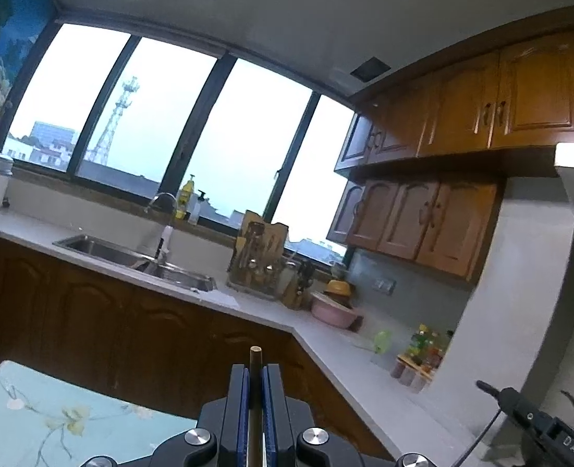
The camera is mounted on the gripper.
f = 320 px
Is point x=52, y=267 nearer the camera than point x=44, y=399 is? (Y/N)
N

Say how far point x=483, y=188 is from point x=143, y=226.
Straight line: 166.7 cm.

how about point x=196, y=306, is it farther than 200 cm from the camera
(Y/N)
N

Of the two, point x=259, y=130 and point x=143, y=226, which one is farther back?
Point x=259, y=130 is further away.

is point x=483, y=188 further away than 60 cm from cam
(Y/N)
Y

Along the viewing direction, how far away is point x=140, y=429?
About 38.8 cm from the camera.

Report the point-to-point distance between point x=44, y=399 and point x=259, y=130.
Roughly 197.5 cm in a straight line.

